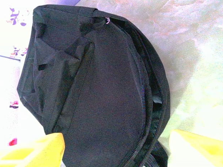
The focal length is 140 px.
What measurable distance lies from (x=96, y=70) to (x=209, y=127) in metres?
0.191

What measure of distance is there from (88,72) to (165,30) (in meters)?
0.157

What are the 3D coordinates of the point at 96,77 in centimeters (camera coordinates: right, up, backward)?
(-2.6, 1.0, -24.8)

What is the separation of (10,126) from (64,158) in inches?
21.23

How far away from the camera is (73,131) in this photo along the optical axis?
27.9 centimetres

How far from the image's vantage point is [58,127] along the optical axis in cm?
31.1

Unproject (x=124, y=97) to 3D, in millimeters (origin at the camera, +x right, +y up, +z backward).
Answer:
(19, -19, -195)

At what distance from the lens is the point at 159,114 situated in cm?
16.3

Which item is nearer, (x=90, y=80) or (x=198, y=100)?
(x=198, y=100)

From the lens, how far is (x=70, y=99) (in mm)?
290

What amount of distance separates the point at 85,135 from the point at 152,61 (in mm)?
172

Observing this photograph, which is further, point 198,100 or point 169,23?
point 169,23

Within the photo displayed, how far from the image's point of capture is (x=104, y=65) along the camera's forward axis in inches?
9.26

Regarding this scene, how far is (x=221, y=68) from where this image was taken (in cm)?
18.1

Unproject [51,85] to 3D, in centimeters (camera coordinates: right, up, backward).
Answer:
(-12.0, -0.3, -27.9)

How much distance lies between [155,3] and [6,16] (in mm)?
500

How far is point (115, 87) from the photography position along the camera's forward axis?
0.213 metres

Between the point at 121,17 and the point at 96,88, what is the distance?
0.396ft

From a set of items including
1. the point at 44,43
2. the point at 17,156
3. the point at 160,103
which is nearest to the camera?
the point at 17,156

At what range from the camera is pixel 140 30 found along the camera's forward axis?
0.268 meters

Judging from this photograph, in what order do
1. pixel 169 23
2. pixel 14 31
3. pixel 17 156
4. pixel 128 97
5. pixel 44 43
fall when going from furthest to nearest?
pixel 14 31 → pixel 44 43 → pixel 169 23 → pixel 128 97 → pixel 17 156

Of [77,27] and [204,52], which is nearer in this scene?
[204,52]

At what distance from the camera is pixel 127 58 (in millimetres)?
195
